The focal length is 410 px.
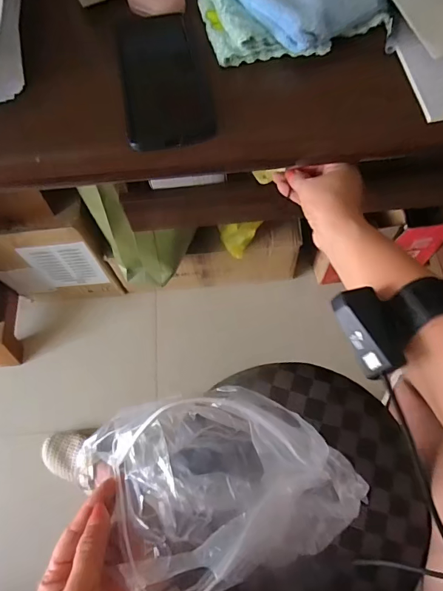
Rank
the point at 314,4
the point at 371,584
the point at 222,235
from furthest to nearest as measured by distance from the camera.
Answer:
1. the point at 222,235
2. the point at 371,584
3. the point at 314,4

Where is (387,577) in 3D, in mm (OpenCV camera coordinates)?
(191, 325, 470)

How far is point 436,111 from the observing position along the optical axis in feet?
1.23

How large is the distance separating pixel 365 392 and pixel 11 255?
755 millimetres

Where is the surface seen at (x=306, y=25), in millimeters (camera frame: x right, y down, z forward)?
(78, -249, 376)

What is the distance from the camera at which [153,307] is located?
111.4 centimetres

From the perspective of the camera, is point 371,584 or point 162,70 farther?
point 371,584

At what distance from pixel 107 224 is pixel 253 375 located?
0.41 meters

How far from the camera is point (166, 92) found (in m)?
0.41

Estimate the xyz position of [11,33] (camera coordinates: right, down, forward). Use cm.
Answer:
(-20.8, -26.1, 40.7)

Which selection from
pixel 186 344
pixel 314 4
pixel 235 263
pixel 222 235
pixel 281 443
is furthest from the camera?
pixel 186 344

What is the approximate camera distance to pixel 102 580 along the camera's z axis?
29.2 cm

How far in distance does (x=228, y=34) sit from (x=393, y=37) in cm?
16.4

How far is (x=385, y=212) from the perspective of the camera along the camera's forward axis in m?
0.94

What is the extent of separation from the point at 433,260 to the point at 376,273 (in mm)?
823

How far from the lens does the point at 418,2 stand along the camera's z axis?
397 millimetres

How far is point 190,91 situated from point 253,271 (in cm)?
66.5

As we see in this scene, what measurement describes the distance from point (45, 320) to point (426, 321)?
1055 millimetres

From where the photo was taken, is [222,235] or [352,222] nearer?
[352,222]

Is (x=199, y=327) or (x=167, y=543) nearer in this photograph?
(x=167, y=543)

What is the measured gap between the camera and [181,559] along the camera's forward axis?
0.959 ft

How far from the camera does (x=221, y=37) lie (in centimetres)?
41.1

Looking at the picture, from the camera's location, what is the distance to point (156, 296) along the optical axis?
3.673 ft
